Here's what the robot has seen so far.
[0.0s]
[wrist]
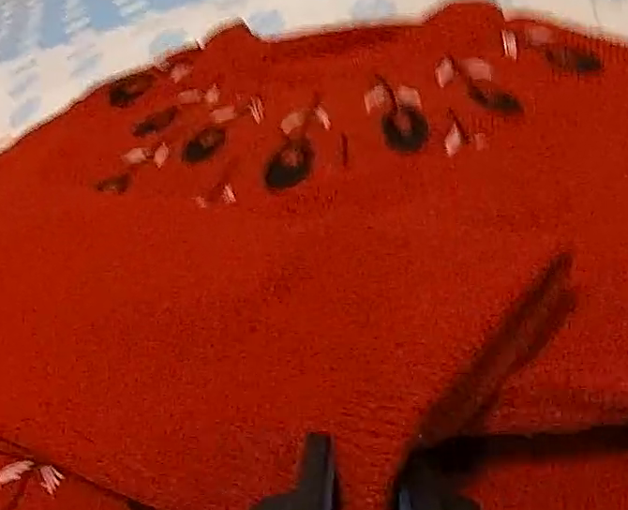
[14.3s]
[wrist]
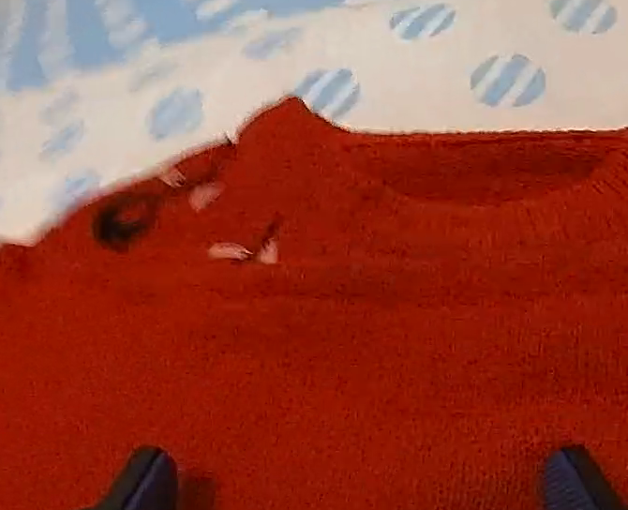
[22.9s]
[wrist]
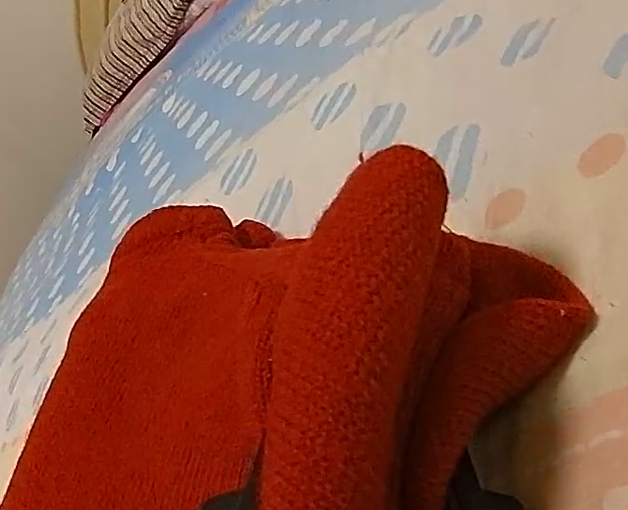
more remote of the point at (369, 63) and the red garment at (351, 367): the point at (369, 63)
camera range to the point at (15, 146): 223.5cm
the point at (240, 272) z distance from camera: 21.3cm
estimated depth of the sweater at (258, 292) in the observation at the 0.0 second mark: 15.6cm
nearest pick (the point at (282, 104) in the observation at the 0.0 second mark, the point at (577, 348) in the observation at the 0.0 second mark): the point at (577, 348) in the observation at the 0.0 second mark
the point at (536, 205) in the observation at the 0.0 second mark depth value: 17.6cm
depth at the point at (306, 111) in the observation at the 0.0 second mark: 26.0cm
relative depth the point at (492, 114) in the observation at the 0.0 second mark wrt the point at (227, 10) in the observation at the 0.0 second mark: -16.6cm
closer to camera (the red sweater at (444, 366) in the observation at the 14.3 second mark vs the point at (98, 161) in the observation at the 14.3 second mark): the red sweater at (444, 366) in the observation at the 14.3 second mark
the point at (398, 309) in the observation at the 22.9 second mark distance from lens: 9.4cm
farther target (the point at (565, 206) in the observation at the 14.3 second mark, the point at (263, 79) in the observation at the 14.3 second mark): the point at (263, 79) in the observation at the 14.3 second mark
